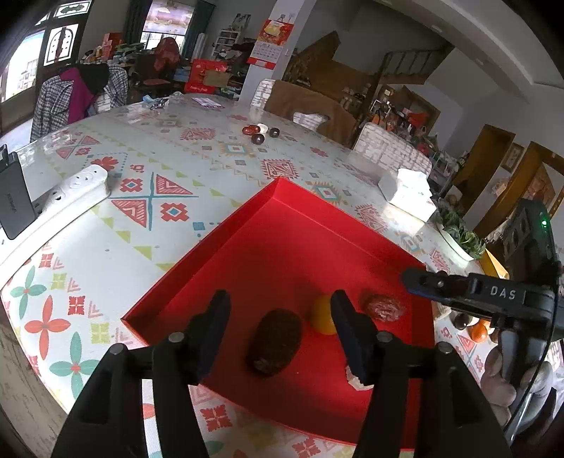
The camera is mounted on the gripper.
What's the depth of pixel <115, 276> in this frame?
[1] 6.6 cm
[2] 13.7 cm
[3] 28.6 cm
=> [2]
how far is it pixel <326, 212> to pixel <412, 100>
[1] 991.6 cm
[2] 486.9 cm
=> [2]
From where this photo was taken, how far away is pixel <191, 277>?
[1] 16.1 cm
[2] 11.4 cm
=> [1]
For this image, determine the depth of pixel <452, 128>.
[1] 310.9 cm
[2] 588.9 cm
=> [1]
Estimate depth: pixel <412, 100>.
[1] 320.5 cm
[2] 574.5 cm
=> [1]
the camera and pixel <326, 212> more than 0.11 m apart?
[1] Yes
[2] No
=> [1]
